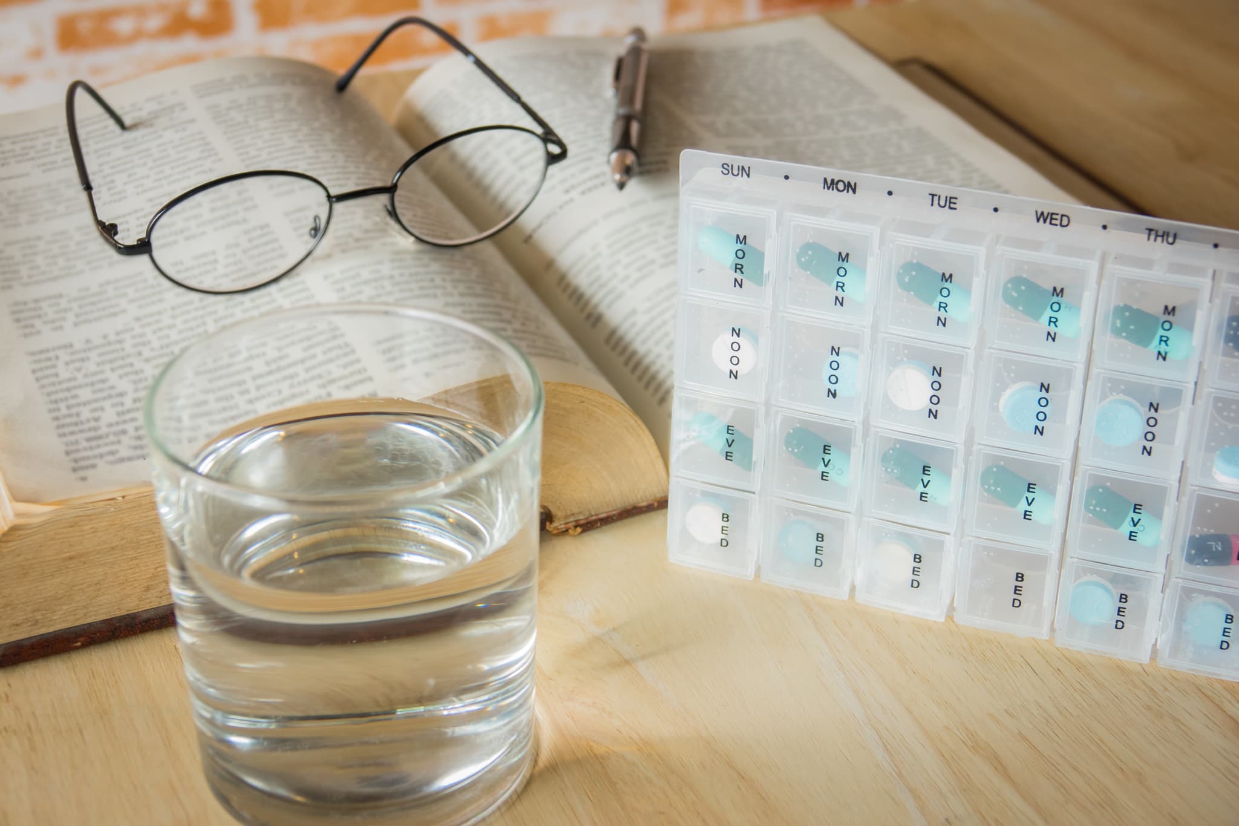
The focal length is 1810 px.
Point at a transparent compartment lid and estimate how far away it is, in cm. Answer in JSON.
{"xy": [1042, 301], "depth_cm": 41.0}
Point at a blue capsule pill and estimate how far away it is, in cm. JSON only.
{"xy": [833, 270], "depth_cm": 42.1}
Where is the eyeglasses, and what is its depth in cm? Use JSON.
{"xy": [299, 203], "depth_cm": 52.8}
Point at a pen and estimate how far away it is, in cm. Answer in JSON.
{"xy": [627, 107], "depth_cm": 57.3}
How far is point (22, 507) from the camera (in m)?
0.428
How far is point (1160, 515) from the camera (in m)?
0.420
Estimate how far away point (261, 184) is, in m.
0.531
